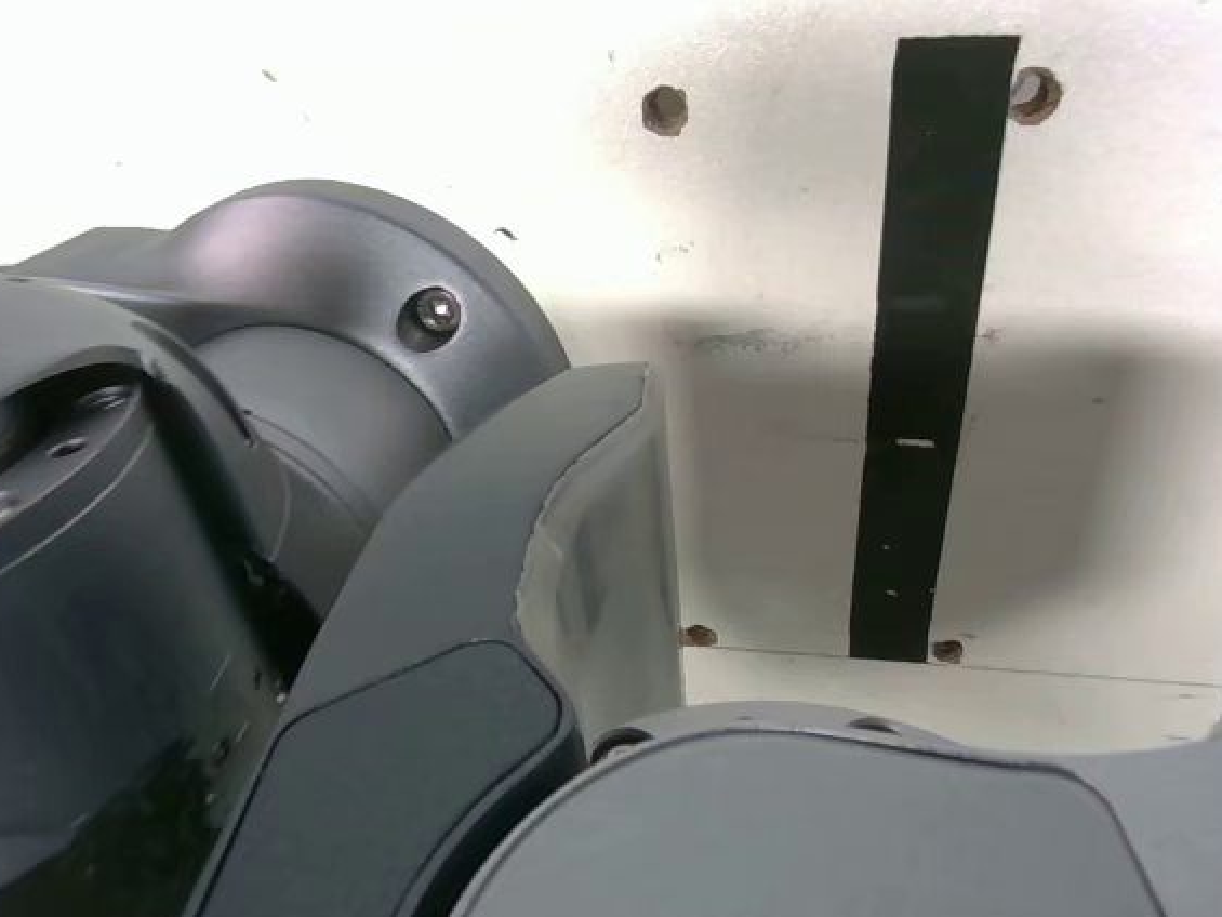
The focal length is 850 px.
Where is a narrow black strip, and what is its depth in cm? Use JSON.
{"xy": [950, 89], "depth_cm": 14.5}
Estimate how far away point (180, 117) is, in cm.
16.9
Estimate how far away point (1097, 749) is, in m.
0.23
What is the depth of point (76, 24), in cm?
16.2
